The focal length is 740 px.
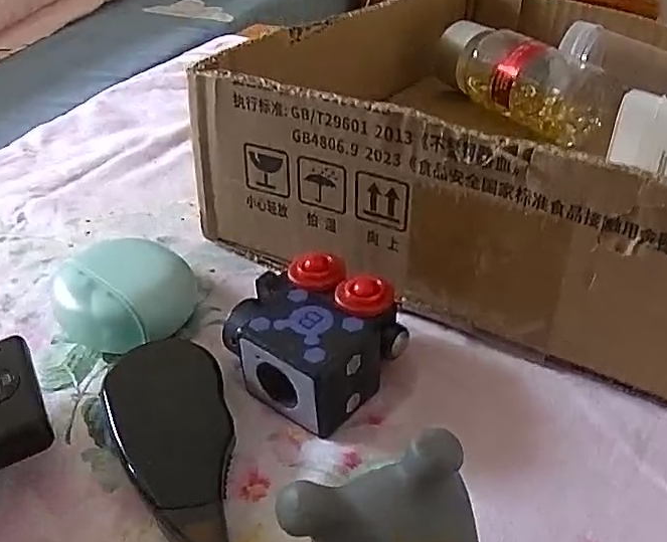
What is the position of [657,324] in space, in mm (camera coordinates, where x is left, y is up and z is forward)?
(-100, -14, 217)

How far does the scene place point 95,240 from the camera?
1.032ft

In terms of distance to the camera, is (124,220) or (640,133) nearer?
(640,133)

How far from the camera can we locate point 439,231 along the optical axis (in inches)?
9.75

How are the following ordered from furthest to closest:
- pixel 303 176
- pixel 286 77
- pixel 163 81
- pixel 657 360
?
pixel 163 81 → pixel 286 77 → pixel 303 176 → pixel 657 360

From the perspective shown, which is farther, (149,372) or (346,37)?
(346,37)

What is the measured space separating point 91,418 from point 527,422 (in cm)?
14.1

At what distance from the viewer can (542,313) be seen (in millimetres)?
240

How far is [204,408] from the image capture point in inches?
8.64

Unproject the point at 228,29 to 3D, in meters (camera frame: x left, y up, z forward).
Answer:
(0.137, 0.301, 0.894)

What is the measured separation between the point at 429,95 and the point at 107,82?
0.43 m

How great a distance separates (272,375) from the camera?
0.741ft

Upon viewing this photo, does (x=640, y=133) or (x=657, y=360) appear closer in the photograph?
(x=657, y=360)

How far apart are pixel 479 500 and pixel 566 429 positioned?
42 millimetres

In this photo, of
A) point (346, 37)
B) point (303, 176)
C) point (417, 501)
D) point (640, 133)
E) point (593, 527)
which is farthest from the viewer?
point (346, 37)

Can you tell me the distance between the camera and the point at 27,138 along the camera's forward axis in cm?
41.5

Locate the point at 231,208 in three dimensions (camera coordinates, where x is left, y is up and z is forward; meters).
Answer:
(0.040, 0.025, 0.295)

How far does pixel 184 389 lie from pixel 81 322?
0.05m

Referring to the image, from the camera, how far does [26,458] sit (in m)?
0.20

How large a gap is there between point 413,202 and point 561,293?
0.06 meters

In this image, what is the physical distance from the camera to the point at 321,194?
0.27 m

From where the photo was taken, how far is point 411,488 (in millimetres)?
128

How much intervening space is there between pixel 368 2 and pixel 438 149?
1000 millimetres
